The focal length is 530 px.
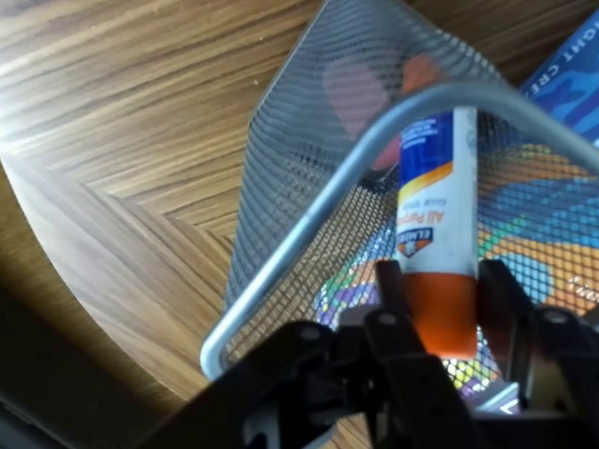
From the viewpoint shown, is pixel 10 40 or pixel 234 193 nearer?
pixel 10 40

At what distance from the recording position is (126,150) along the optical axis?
0.231m

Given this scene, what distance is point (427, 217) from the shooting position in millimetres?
164

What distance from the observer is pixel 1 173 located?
1.346 metres

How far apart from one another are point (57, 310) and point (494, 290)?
1610 millimetres

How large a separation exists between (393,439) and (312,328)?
37mm

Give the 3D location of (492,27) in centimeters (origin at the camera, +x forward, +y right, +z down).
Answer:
(19.3, 7.1, -7.3)

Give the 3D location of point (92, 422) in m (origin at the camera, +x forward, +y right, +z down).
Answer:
(1.454, -0.547, 0.530)

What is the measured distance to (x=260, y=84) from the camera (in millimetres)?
211

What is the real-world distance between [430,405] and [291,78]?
0.146 meters

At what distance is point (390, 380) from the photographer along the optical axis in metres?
0.093

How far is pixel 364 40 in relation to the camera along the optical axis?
0.178 metres

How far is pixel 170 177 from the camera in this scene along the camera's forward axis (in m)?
0.239

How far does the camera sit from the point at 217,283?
276 mm

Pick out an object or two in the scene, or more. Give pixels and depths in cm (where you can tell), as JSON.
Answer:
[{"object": "glue stick", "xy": [431, 215], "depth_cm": 16.4}, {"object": "grey wire mesh cup", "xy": [302, 225]}]

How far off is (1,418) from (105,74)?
4.151 ft

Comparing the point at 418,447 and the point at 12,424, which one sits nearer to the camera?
the point at 418,447

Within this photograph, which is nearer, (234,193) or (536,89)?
(536,89)
